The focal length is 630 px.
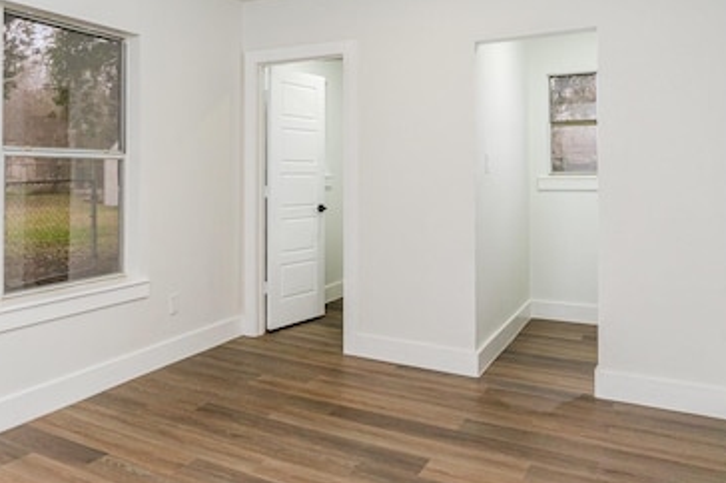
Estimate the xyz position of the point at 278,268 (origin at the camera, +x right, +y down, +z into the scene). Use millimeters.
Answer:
(-685, 204, 4994)

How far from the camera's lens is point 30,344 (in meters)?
3.10

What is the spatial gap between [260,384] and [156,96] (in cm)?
189

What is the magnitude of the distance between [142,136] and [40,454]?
1872 mm

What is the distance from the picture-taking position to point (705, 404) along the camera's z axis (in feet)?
11.9

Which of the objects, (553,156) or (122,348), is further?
(553,156)

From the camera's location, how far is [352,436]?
313 cm

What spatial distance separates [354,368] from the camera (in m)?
4.18

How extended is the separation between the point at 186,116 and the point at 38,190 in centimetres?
119

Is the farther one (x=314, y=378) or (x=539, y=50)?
(x=539, y=50)

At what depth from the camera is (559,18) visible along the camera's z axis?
146 inches

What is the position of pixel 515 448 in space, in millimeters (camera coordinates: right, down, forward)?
(666, 918, 3090)

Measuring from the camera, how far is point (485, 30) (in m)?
3.89

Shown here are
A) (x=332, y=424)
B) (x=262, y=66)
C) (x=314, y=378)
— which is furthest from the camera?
(x=262, y=66)

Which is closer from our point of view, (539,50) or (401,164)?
(401,164)

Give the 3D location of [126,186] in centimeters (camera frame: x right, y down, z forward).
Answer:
(-147, -34, 377)

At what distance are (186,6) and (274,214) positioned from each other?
66.3 inches

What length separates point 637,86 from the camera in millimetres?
3605

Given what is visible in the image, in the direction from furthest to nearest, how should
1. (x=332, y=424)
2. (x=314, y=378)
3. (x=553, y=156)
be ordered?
1. (x=553, y=156)
2. (x=314, y=378)
3. (x=332, y=424)

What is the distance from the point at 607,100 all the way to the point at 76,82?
3006 mm

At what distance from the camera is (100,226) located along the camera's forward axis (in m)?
3.67

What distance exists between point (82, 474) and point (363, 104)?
2.77 meters

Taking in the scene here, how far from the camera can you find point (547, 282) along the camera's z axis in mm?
5699
